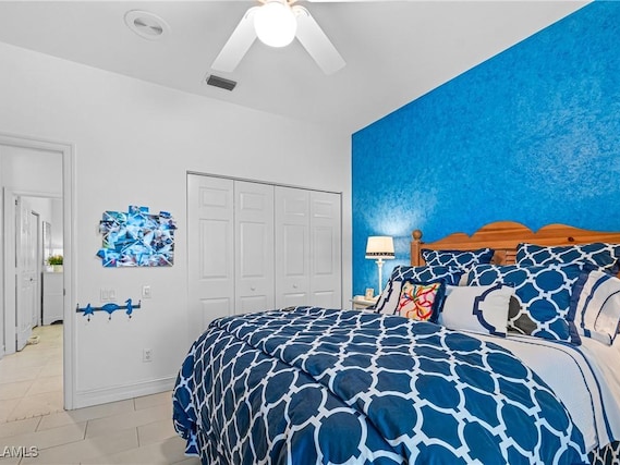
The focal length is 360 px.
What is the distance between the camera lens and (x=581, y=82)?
237 centimetres

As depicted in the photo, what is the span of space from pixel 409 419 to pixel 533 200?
2.20 meters

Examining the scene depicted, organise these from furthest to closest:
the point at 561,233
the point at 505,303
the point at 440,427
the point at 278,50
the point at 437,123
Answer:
1. the point at 437,123
2. the point at 278,50
3. the point at 561,233
4. the point at 505,303
5. the point at 440,427

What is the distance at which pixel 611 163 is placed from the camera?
221cm

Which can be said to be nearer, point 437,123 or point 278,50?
point 278,50

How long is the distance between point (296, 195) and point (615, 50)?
291 centimetres

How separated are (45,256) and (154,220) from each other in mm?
5121

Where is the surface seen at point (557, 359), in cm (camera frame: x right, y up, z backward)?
(106, -55, -155)

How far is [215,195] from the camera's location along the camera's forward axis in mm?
3651

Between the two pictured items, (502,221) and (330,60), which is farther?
(502,221)

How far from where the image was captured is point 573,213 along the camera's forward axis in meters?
2.37

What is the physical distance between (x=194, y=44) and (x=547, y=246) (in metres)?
2.86

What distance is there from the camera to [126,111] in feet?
10.5

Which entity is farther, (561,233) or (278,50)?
(278,50)

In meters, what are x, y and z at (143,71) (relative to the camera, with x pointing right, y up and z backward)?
(-1.43, 1.38, -3.11)

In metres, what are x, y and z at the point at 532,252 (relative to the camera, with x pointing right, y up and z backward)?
(1.42, -0.13, -2.31)

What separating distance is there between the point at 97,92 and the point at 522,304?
3.52 meters

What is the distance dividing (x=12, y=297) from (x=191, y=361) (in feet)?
11.1

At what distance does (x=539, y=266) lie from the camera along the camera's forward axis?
2.13 meters

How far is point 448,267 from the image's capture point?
8.64 feet

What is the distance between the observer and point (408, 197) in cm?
371

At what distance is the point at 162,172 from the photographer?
3.33m

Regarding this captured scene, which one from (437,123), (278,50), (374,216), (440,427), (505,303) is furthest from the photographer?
(374,216)
